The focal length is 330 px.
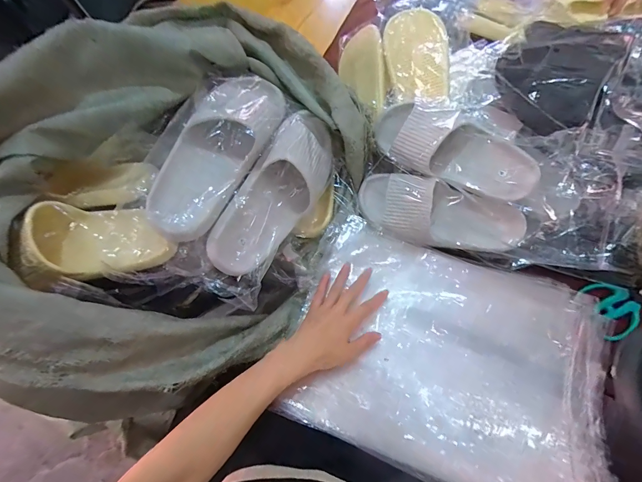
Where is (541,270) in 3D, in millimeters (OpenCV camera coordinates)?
(364, 48, 531)

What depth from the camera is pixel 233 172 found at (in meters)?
0.45

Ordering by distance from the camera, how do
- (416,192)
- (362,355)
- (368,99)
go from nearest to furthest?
(362,355) → (416,192) → (368,99)

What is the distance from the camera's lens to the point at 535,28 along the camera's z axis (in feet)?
1.75

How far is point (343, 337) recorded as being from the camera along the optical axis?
1.537ft

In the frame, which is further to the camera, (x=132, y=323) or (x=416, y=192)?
(x=416, y=192)

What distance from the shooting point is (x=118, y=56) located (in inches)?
20.64

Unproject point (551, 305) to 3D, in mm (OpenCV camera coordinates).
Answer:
(350, 98, 489)

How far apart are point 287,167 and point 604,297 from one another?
0.53m

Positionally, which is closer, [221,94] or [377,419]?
[377,419]

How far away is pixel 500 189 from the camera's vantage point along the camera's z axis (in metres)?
0.51

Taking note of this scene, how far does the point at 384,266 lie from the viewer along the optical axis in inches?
20.91

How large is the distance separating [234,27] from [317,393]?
0.59 m

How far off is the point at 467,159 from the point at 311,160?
24.7 centimetres

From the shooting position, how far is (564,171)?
18.45 inches

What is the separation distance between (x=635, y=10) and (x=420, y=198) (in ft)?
2.56

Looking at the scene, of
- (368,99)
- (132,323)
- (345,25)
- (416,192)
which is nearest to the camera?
(132,323)

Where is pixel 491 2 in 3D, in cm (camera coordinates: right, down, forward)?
(38.5, -53.8, 73.2)

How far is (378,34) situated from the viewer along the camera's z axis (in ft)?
2.04

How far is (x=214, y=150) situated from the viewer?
0.42m

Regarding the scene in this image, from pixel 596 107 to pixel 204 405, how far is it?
2.090 feet

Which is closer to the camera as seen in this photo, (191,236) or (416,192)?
(191,236)

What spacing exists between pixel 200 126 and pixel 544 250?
21.36 inches
